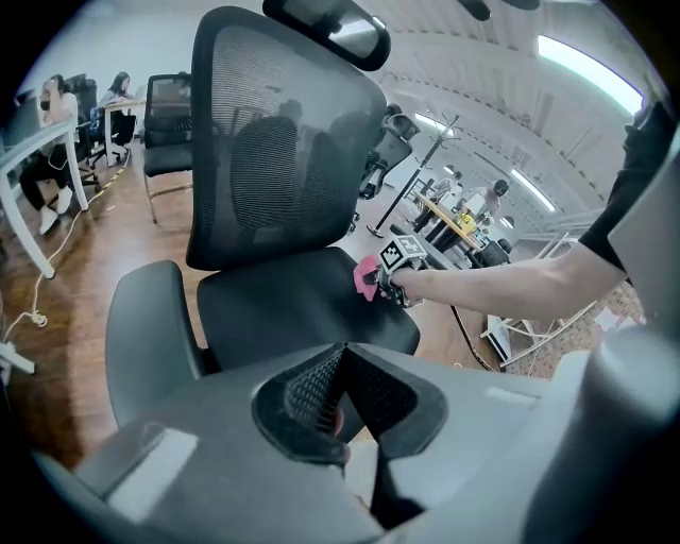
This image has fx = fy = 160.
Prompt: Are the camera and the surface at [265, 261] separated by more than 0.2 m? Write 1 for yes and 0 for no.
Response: 1

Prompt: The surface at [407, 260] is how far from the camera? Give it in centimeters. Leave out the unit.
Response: 34.3

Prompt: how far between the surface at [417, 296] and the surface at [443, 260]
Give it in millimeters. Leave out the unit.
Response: 152

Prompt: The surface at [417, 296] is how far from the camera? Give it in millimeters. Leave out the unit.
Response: 336

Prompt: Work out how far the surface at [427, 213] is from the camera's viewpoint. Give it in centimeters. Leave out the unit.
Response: 165.6

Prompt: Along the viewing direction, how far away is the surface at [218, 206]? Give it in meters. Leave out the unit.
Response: 0.240

